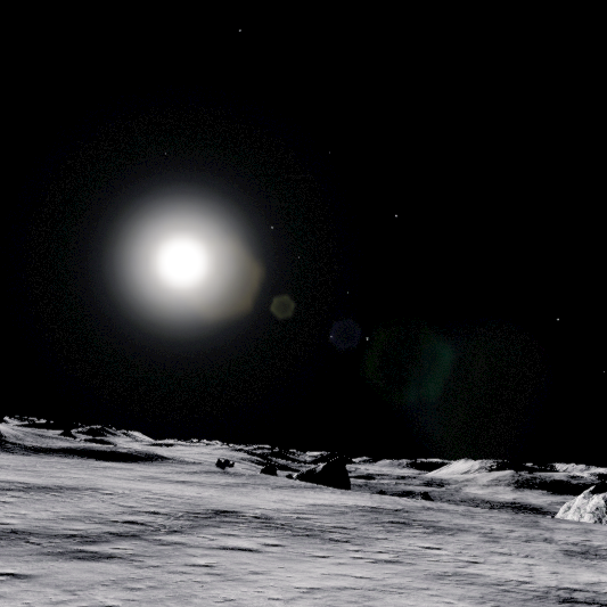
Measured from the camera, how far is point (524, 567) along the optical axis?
691 inches

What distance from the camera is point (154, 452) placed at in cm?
7591

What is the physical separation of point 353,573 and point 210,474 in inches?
2024

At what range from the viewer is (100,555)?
512 inches

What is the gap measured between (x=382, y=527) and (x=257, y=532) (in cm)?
1070

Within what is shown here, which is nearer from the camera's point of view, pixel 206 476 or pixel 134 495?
pixel 134 495

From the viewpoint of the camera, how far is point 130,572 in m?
11.4

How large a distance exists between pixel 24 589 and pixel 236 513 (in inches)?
709

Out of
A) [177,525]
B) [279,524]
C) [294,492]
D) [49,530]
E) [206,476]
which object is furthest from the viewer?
[206,476]

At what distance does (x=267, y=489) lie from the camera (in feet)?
149

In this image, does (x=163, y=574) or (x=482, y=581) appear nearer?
(x=163, y=574)

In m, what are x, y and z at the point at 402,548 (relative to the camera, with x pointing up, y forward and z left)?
(-13.83, 19.40, -5.51)

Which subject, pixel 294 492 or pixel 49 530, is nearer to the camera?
pixel 49 530

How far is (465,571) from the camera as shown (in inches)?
616

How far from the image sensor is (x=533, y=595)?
1289 centimetres

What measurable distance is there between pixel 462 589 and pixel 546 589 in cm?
417

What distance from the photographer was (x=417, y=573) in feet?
47.5

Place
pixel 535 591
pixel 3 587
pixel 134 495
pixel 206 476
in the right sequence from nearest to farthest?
1. pixel 3 587
2. pixel 535 591
3. pixel 134 495
4. pixel 206 476

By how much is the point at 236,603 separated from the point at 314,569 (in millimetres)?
5156

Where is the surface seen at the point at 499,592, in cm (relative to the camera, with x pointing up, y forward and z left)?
(-1084, 1275, -724)

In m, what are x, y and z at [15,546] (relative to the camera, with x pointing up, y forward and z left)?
(-9.15, 13.20, 10.66)

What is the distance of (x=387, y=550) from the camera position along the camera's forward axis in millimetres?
18483

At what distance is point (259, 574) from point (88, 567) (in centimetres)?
558
